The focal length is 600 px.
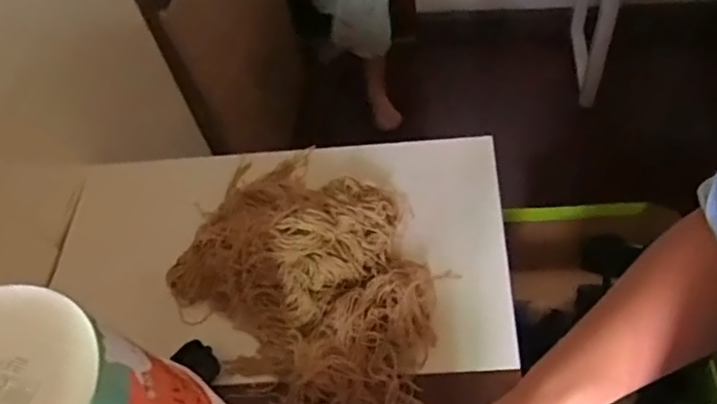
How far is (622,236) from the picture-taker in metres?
0.998

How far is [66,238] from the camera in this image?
830 millimetres

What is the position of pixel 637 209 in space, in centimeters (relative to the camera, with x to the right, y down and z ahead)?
(49.2, 1.3, 101.7)

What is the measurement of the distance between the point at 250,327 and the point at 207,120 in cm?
74.1

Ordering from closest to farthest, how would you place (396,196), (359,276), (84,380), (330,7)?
(84,380)
(359,276)
(396,196)
(330,7)

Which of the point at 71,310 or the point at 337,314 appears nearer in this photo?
the point at 71,310

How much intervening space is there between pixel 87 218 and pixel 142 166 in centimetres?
9.9

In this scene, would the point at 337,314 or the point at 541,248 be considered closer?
the point at 337,314

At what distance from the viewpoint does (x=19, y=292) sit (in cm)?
34.6

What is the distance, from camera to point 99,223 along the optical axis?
84.5 cm

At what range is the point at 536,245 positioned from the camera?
3.343 ft

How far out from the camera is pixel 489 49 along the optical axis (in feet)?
6.473

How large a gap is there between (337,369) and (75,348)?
0.339m

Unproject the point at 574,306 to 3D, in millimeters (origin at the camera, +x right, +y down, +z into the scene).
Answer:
(315, 151, 839)

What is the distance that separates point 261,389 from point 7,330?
36.1 cm

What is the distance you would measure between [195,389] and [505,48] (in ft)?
5.810

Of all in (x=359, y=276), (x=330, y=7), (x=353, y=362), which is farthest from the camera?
(x=330, y=7)

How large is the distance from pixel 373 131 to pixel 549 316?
1.289 metres

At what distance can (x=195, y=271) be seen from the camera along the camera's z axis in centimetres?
73.0

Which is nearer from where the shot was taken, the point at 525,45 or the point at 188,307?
the point at 188,307

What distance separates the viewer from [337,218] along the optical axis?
727mm

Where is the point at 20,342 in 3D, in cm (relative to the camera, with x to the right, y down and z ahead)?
(-17.8, 7.6, 33.8)

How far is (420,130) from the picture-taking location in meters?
2.184
